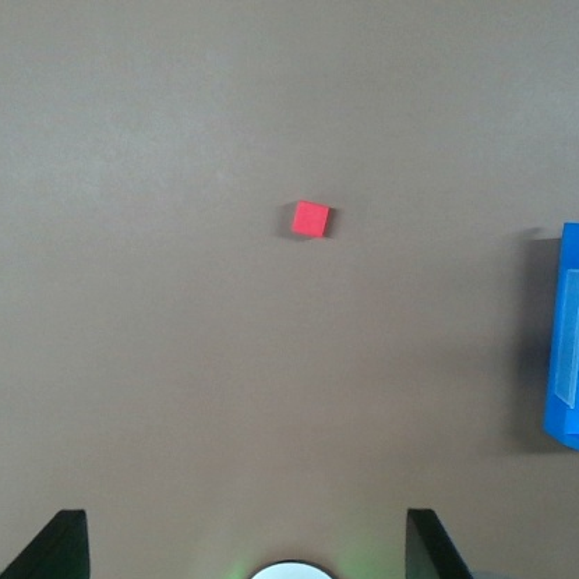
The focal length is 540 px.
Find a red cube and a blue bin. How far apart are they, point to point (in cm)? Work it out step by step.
Red cube: at (310, 219), depth ≈ 60.8 cm
Blue bin: at (569, 335), depth ≈ 58.6 cm
Offset in the image plane ≈ 31.1 cm
Depth offset = 60.8 - 58.6 = 2.2 cm
Total distance = sqrt(offset in the image plane^2 + depth offset^2) = sqrt(31.1^2 + 2.2^2) = 31.2 cm
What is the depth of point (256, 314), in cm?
66.2
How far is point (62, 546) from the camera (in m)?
0.13
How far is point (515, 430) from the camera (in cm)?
67.4
